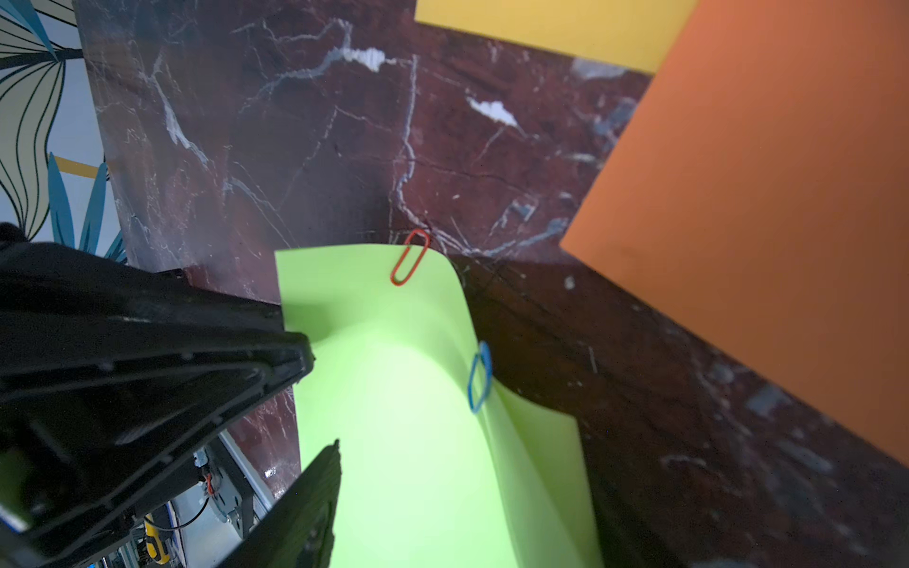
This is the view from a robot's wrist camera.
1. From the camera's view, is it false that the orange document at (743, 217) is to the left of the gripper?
yes
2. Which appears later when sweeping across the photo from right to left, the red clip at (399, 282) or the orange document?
the red clip
